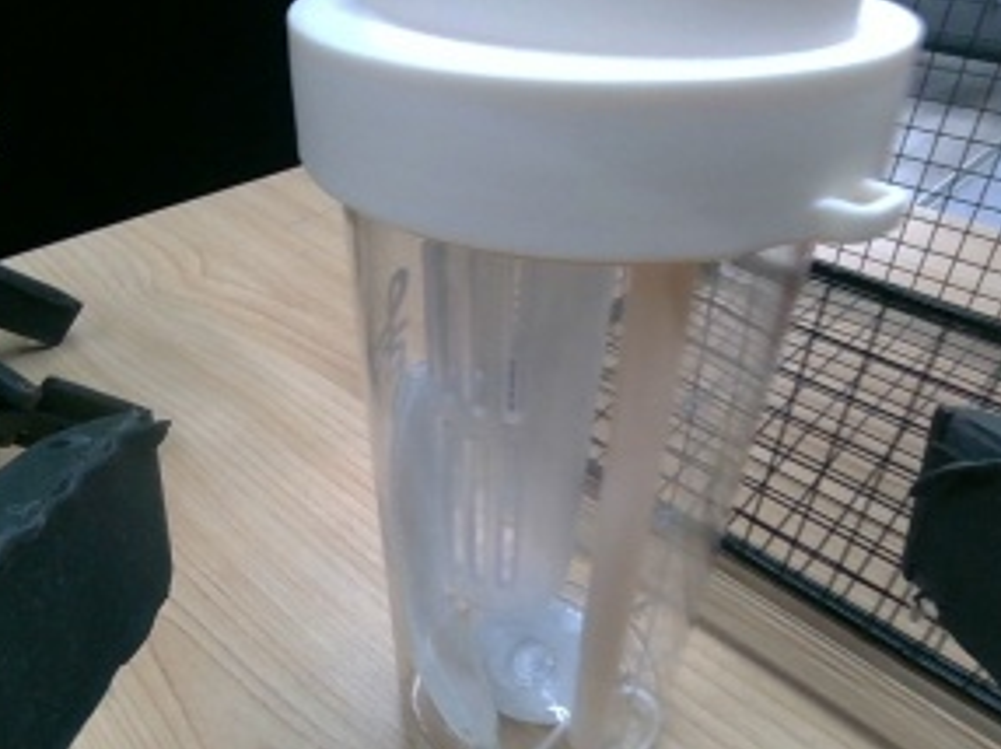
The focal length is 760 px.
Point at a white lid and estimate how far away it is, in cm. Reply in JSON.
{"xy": [558, 113], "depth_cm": 7.6}
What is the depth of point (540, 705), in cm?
15.1
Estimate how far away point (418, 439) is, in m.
0.12
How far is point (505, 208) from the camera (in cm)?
8.3
